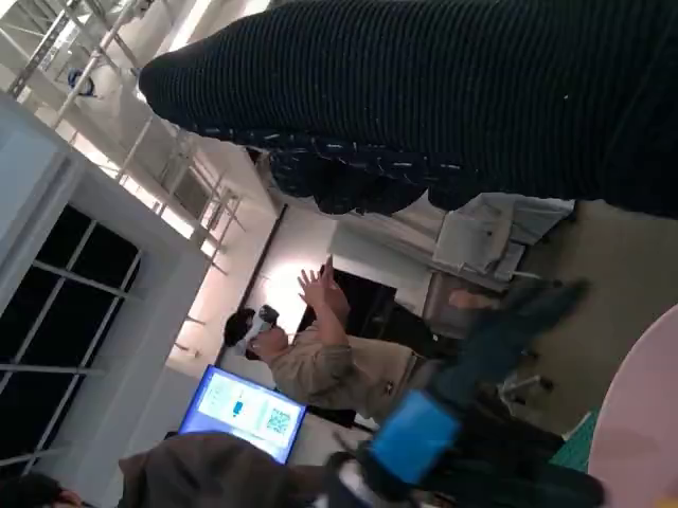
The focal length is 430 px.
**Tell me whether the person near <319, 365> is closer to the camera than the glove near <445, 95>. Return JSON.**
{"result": false}

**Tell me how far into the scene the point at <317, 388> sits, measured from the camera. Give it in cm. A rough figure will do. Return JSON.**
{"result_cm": 129}

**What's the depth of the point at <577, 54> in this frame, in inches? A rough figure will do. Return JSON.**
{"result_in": 3}

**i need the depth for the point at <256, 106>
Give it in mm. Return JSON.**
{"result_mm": 108}

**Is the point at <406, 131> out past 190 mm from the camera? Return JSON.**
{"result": false}

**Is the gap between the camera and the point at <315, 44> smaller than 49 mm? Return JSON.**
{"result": false}

